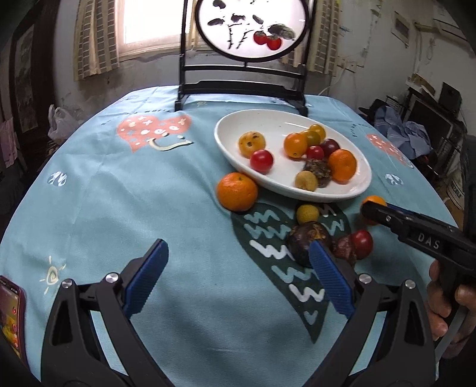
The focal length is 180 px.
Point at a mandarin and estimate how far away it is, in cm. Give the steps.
Location: (237, 191)
Opposite edges: (219, 181), (254, 204)
Size in the image = √((254 − 219)² + (204 − 181)²) = 42 px
Actual size ≈ 4.3 cm
Distance = focal length × actual size / size in the image = 180 × 4.3 / 42 = 18.4 cm
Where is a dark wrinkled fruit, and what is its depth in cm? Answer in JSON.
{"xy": [306, 238], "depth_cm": 15.3}
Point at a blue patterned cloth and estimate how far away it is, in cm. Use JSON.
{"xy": [118, 208], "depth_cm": 17.8}
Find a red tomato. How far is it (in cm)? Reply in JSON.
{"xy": [362, 243], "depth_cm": 15.1}
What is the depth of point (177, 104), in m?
0.40
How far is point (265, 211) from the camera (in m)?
0.20
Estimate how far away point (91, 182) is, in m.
0.20
